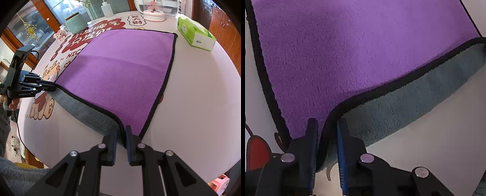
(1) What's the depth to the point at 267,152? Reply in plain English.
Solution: From where the picture was taken, the point at 267,152 is about 12.6 centimetres away.
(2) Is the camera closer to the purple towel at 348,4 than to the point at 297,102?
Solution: no
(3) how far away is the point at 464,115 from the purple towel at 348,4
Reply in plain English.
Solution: Measured point to point, the purple towel at 348,4 and the point at 464,115 are 18.5 centimetres apart.
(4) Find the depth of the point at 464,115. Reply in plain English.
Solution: Looking through the camera, the point at 464,115 is about 20.0 centimetres away.
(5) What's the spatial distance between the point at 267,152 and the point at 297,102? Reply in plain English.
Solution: The Euclidean distance from the point at 267,152 to the point at 297,102 measures 5.1 centimetres.
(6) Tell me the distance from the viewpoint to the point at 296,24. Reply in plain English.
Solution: The point at 296,24 lies at roughly 14.0 centimetres from the camera.
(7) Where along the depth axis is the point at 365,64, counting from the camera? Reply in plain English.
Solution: The estimated depth of the point at 365,64 from the camera is 15.7 centimetres.
